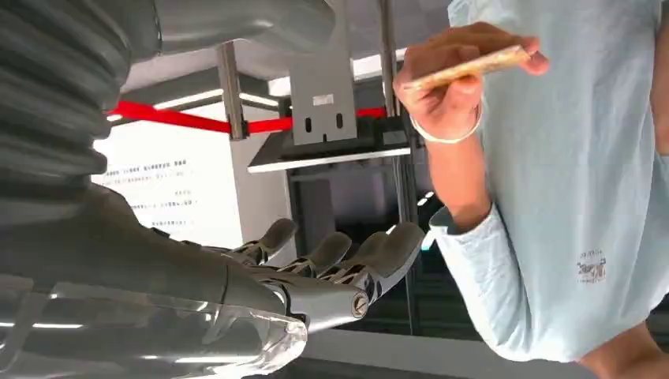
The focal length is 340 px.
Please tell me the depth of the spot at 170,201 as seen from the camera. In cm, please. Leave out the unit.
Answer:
324.3
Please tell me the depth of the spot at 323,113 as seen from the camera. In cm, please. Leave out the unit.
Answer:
110.8
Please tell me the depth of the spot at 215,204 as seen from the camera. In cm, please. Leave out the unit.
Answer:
315.4
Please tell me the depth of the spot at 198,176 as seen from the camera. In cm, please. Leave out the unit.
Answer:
319.0
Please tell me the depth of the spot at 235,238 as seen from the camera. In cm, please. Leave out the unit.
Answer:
310.7
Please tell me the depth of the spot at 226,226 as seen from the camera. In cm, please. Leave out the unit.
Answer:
312.9
